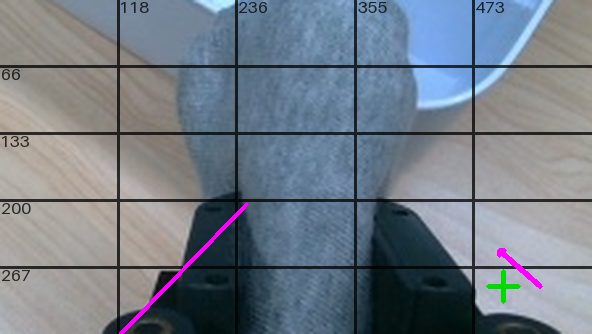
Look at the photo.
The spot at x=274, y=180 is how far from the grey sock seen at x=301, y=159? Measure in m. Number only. 0.005
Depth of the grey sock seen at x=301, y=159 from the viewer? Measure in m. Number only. 0.091
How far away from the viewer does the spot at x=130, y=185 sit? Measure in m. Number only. 0.234
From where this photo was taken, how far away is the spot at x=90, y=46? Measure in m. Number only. 0.257
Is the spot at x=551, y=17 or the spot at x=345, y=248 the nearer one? spot at x=345, y=248
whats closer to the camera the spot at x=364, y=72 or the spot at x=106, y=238 spot at x=364, y=72
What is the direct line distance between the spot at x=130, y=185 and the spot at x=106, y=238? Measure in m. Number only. 0.024
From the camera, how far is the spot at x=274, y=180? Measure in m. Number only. 0.091
